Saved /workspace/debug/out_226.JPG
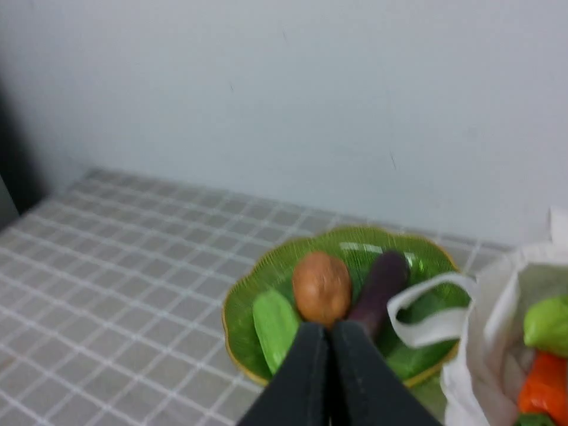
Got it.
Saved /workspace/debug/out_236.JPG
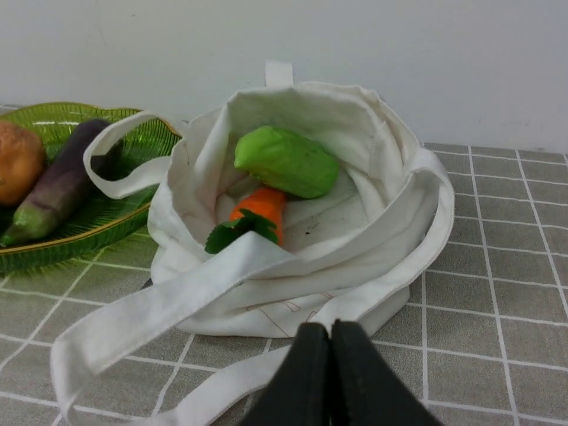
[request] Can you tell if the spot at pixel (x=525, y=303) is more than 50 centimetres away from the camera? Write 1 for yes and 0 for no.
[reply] 0
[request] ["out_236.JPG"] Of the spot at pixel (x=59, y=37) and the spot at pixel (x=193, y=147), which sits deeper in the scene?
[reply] spot at pixel (x=59, y=37)
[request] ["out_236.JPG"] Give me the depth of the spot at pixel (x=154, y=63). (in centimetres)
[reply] 55.6
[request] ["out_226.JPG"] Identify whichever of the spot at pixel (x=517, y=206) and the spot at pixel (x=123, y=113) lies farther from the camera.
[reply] spot at pixel (x=123, y=113)
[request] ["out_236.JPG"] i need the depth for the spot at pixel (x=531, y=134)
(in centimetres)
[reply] 56.6
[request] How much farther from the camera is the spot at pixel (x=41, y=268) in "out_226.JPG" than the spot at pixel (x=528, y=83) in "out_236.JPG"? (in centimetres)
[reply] 9.1
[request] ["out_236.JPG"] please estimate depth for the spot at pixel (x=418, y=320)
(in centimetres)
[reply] 35.3
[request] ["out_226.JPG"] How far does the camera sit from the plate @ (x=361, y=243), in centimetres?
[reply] 54.7
